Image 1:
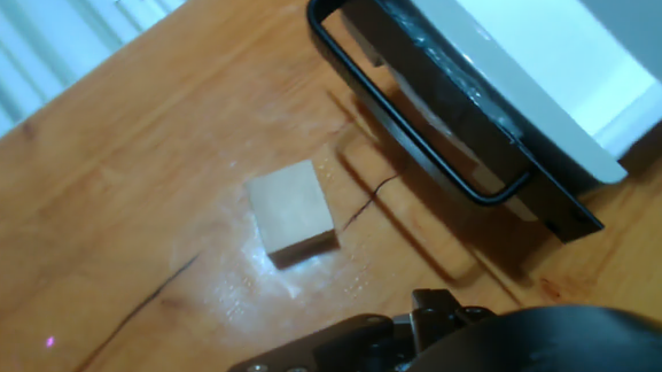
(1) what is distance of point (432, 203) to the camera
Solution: 0.388 metres
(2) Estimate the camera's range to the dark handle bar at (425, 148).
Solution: 0.229 metres
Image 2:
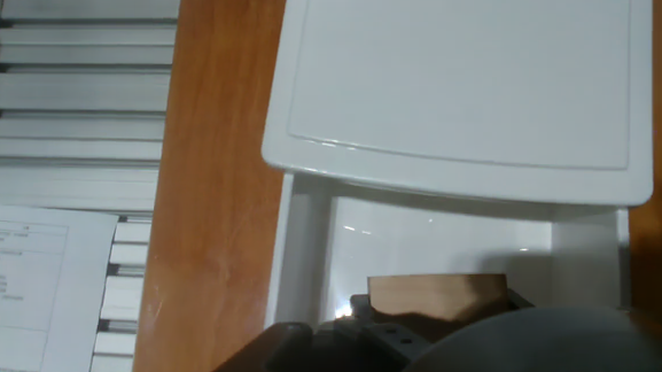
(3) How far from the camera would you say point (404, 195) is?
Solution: 0.316 metres
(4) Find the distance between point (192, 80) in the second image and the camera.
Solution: 0.466 metres
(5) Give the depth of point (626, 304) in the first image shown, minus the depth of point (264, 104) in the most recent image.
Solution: -0.084 metres
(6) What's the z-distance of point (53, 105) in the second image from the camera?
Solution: 0.477 metres
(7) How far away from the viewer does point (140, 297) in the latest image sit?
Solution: 0.429 metres
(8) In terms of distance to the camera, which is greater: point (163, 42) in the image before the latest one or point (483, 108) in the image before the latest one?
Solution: Point (163, 42) in the image before the latest one
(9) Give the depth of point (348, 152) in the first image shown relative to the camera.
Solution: 0.398 metres
